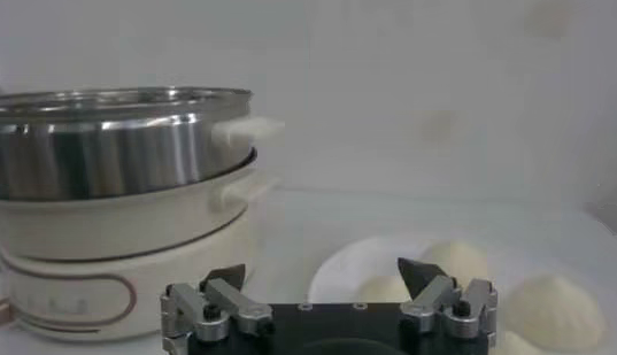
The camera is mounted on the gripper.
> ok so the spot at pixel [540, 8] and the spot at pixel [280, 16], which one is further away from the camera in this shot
the spot at pixel [280, 16]
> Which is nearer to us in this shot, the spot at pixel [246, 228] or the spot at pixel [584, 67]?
The spot at pixel [246, 228] is closer.
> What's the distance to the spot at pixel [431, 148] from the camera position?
About 69.1 centimeters from the camera.
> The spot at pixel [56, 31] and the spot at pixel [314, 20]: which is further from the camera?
The spot at pixel [56, 31] is the farther one.
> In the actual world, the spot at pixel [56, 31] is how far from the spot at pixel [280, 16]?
Best guess: 50.0 centimeters.
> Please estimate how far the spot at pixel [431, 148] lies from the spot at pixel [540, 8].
27.5 centimeters or so.
